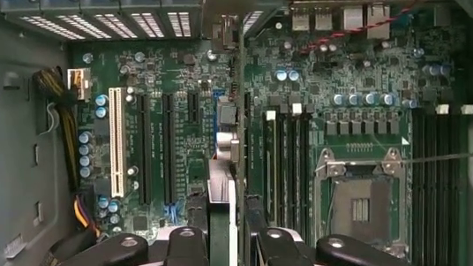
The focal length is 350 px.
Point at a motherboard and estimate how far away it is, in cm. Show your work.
Position in the image: (352, 115)
Endpoints: (79, 143), (464, 138)
Apparent size = sqrt((464 - 79)^2 + (143 - 138)^2) = 385 px
Physical size: about 31.6 cm
Depth = focal length * physical size / apparent size = 350 * 31.6 / 385 = 28.7 cm
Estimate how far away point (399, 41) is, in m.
0.284
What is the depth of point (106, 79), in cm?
28.1
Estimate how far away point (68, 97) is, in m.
0.223
